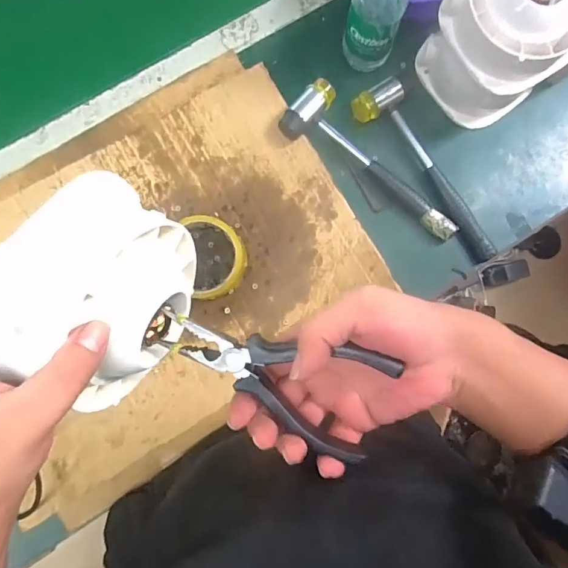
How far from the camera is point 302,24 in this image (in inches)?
21.56

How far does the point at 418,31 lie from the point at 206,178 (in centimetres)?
32.6

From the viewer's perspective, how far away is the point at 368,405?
0.276 meters

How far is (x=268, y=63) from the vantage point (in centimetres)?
54.9

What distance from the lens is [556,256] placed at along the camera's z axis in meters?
1.266

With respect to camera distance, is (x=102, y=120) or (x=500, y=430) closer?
(x=500, y=430)

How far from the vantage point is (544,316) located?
1.360 m

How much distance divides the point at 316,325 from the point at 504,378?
0.129 meters

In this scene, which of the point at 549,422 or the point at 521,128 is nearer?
the point at 549,422

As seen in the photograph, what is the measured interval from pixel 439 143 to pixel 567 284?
1.009 metres

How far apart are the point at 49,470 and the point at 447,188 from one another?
1.857 feet

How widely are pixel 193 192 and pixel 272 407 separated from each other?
0.332 m

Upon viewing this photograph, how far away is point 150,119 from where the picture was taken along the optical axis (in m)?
0.532

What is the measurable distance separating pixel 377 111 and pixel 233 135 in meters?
0.180

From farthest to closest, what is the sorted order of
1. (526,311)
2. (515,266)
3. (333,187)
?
1. (526,311)
2. (515,266)
3. (333,187)

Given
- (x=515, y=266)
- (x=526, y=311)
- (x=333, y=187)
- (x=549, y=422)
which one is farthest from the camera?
(x=526, y=311)

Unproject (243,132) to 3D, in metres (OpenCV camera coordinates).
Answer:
(-0.050, -0.188, 0.531)

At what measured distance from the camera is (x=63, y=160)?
21.11 inches

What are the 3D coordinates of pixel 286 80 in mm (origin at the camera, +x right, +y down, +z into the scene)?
(4, -266, 552)

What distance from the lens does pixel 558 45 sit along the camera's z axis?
405mm

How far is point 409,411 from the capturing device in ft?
0.870

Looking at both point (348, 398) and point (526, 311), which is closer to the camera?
point (348, 398)

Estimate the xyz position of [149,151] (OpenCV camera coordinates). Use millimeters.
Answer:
(-162, -162, 529)
